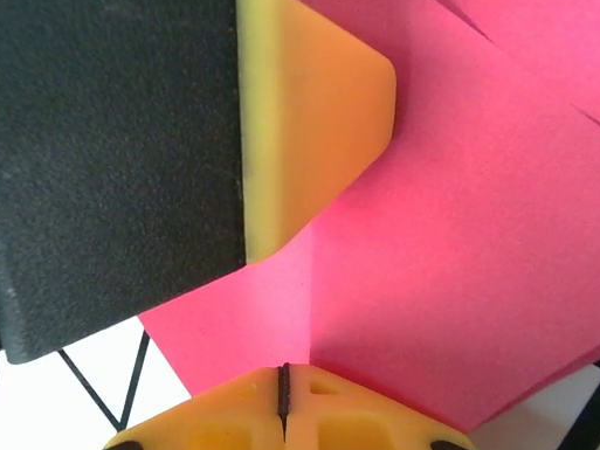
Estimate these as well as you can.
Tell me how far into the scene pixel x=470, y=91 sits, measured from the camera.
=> About 77 millimetres
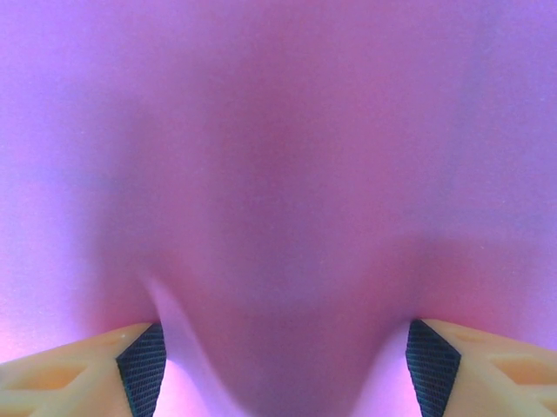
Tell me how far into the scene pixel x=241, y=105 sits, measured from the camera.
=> About 71 millimetres
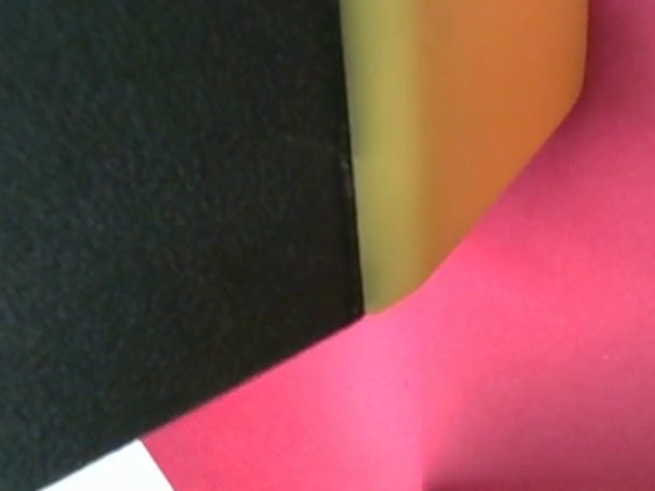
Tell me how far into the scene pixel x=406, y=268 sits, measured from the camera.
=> About 51 millimetres
